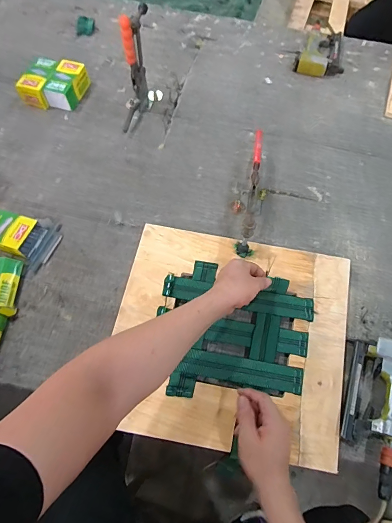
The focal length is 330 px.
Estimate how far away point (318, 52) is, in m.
0.965
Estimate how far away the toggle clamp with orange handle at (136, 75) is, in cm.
78.2
